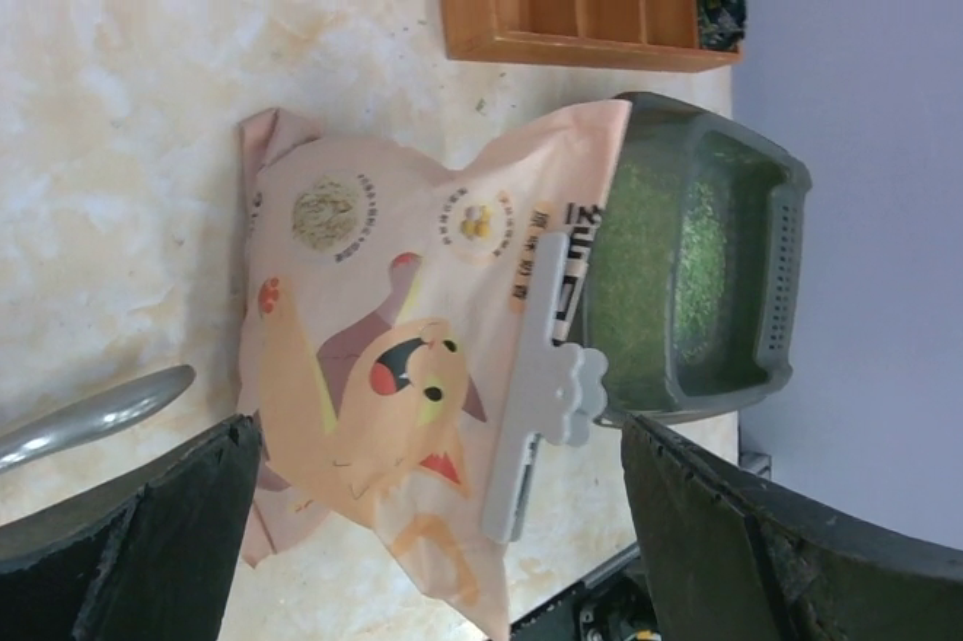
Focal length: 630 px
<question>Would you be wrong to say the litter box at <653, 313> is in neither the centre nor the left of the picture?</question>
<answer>No</answer>
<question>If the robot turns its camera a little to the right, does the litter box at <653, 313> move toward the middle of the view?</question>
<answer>Yes</answer>
